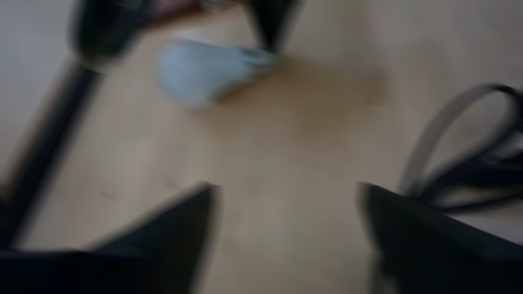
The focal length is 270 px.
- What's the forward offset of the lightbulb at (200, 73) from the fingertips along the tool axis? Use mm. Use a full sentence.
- In the gripper's forward direction, the gap from the tips to the lightbulb at (200, 73) measures 148 millimeters.
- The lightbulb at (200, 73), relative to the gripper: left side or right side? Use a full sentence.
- Measured against the claw, the lightbulb at (200, 73) lies left.
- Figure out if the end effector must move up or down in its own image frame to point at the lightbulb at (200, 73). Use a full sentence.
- In the camera picture, the jaws need to travel toward the lightbulb at (200, 73) by going up.
